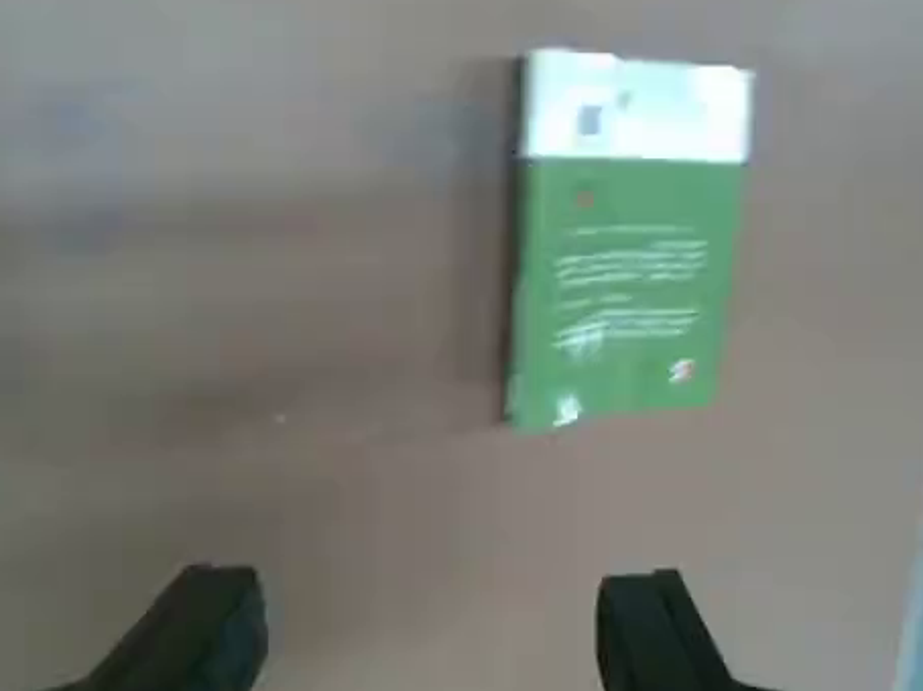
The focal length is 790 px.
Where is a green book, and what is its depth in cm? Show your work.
Position in the image: (633, 240)
Opposite edges: (620, 412), (638, 59)
Size in the image = √((638 − 620)² + (412 − 59)²) = 353 px
Real size ≈ 24.0 cm
Distance = focal length × real size ÷ size in the image = 790 × 24.0 ÷ 353 = 53.7 cm
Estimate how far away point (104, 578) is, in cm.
47.3
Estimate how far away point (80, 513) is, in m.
0.458
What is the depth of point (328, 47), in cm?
44.4
